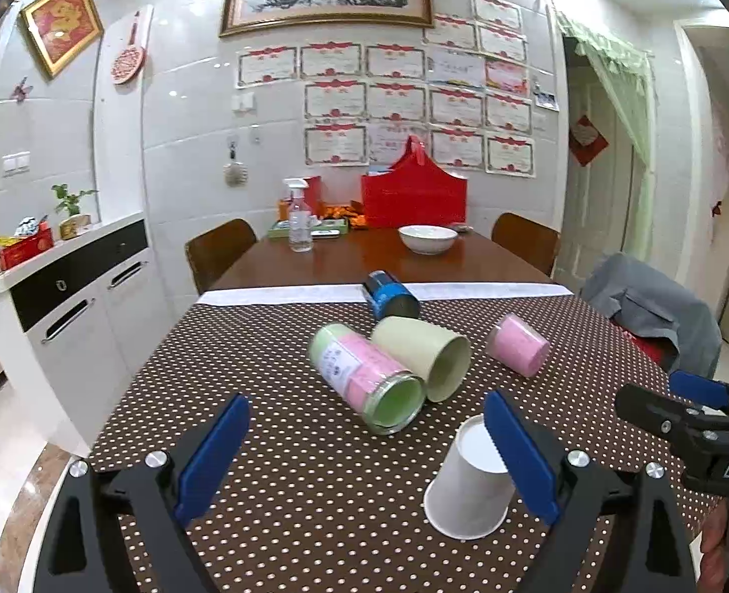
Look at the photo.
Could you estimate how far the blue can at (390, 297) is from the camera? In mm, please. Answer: Approximately 452 mm.
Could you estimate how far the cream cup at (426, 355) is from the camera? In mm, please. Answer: Approximately 309 mm.
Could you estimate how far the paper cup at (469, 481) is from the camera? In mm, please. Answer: Approximately 166 mm.
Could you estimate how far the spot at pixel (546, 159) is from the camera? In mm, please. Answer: Approximately 1287 mm.
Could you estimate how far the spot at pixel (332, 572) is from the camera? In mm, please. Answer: Approximately 158 mm.
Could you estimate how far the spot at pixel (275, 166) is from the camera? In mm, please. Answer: Approximately 1254 mm.
